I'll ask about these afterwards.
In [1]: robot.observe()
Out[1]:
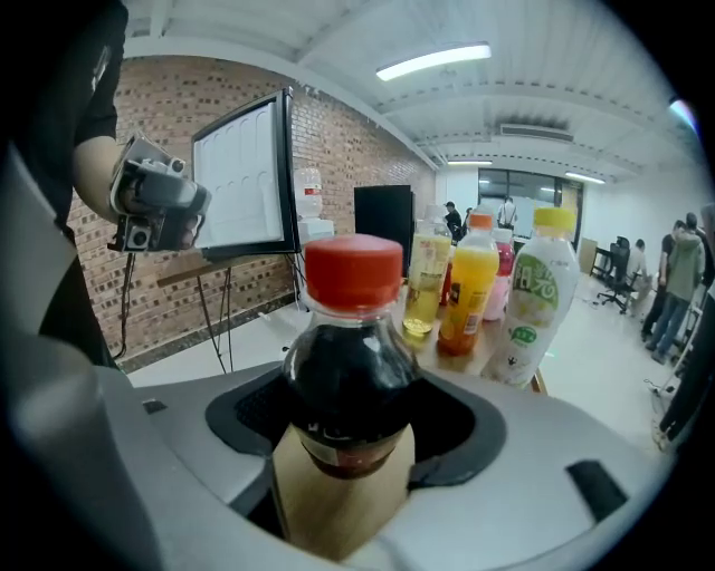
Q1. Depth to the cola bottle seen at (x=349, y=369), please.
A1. 6.8 centimetres.

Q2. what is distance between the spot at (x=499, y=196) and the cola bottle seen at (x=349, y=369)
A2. 641.9 centimetres.

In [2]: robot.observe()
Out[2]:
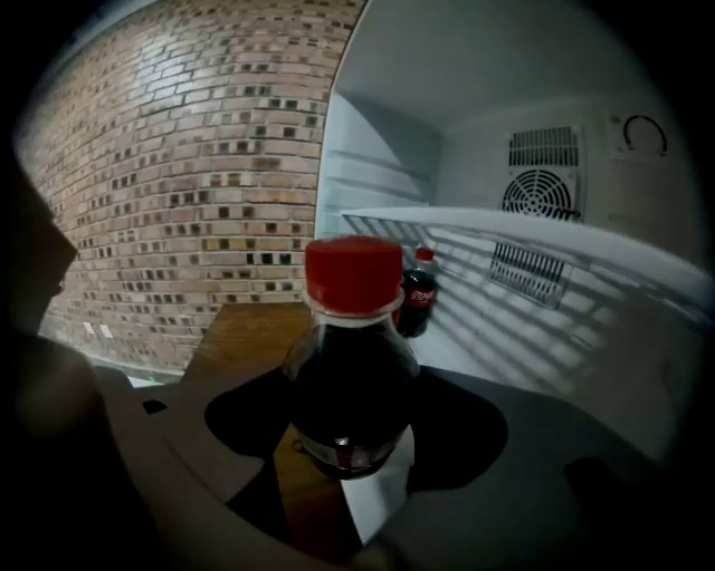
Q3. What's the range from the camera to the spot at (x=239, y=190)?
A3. 51.0 centimetres.

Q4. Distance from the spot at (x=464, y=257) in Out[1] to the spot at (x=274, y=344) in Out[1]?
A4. 145.1 centimetres.

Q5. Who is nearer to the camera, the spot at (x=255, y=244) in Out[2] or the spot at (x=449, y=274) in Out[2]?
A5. The spot at (x=449, y=274) in Out[2].

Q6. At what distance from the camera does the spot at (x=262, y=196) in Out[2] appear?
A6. 54.5 centimetres.

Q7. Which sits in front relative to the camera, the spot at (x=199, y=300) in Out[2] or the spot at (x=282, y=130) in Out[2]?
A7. The spot at (x=282, y=130) in Out[2].

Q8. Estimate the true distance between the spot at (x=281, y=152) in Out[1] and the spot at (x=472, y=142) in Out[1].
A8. 459.5 centimetres.

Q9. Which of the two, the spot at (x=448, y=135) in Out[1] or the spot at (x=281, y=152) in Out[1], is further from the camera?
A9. The spot at (x=448, y=135) in Out[1].

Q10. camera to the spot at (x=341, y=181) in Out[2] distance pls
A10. 22.7 centimetres.

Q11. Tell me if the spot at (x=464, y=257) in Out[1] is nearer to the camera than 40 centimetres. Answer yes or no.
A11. Yes.

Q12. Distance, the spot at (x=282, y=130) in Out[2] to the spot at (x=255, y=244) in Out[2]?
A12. 45.2 centimetres.

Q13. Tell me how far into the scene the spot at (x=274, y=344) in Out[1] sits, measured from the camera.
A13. 125.3 centimetres.

